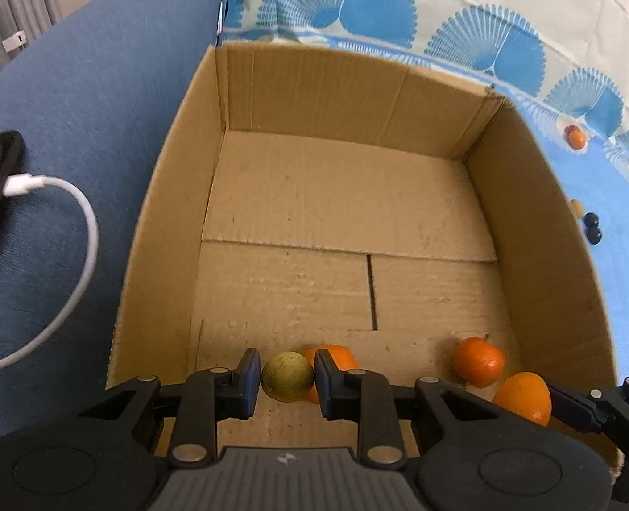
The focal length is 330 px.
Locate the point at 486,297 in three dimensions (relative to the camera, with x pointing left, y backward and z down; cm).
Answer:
(-15.4, -26.6, 3.4)

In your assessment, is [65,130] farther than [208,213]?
No

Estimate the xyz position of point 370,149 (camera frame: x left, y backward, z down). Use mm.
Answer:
(-59, -329, -110)

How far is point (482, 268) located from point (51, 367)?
329 millimetres

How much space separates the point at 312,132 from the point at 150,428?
0.302 metres

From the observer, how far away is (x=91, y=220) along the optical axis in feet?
0.360

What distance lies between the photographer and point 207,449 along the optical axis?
0.189 ft

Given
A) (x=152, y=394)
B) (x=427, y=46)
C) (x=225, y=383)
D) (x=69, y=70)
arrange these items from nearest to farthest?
(x=152, y=394) → (x=225, y=383) → (x=69, y=70) → (x=427, y=46)

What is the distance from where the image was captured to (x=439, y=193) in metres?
0.314

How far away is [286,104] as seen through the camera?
0.943ft

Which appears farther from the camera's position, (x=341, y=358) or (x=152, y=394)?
(x=341, y=358)

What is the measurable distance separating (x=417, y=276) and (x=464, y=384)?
0.097 meters

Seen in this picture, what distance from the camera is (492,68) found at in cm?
49.4

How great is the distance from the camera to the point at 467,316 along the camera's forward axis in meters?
0.255

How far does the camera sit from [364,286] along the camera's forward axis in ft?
0.838

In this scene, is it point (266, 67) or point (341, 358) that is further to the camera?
point (266, 67)

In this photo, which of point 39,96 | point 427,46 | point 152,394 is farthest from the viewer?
point 427,46

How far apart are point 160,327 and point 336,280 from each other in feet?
0.454

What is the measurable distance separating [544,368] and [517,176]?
0.556 ft

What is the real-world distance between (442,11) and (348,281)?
1.649 ft

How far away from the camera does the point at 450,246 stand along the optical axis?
28.5 cm

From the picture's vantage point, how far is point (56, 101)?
0.498 ft

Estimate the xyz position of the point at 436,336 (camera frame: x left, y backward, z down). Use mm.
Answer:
(-96, -242, 62)
